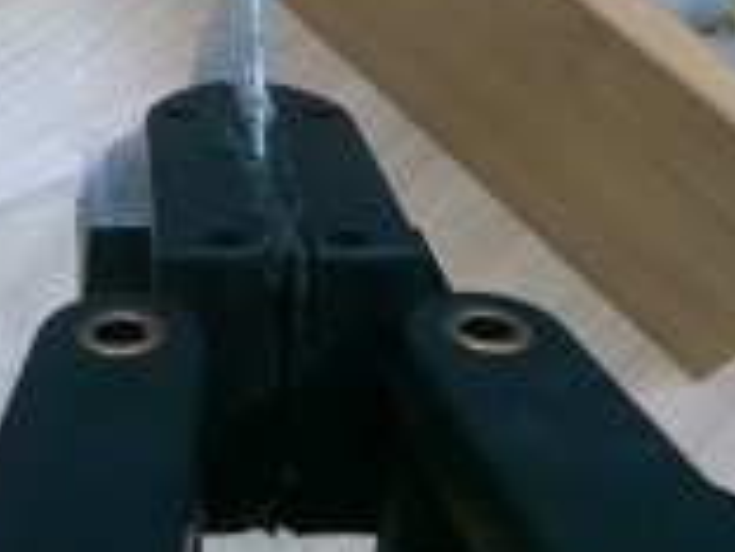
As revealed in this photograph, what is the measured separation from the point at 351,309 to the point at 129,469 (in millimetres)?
29

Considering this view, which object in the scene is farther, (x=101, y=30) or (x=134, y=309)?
(x=101, y=30)

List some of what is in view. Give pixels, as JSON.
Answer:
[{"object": "tea bag", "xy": [233, 44]}]

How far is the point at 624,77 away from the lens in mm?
230

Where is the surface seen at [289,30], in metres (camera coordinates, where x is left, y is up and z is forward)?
(0.023, 0.072, 0.297)

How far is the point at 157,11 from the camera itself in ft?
0.954

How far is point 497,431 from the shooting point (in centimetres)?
7.1

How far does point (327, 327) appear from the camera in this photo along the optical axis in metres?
0.088

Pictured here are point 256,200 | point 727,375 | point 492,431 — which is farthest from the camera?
point 727,375

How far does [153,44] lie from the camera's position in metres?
0.285

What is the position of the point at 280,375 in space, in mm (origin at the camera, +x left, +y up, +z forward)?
(8, -9, 90)

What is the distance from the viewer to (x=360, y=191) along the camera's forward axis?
0.099 m

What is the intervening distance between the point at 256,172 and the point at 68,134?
179 millimetres

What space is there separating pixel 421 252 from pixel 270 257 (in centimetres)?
1.3

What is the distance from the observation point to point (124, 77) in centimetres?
27.9

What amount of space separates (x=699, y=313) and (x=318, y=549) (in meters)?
0.105

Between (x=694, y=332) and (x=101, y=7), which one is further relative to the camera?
(x=101, y=7)

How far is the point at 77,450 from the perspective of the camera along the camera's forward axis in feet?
0.216
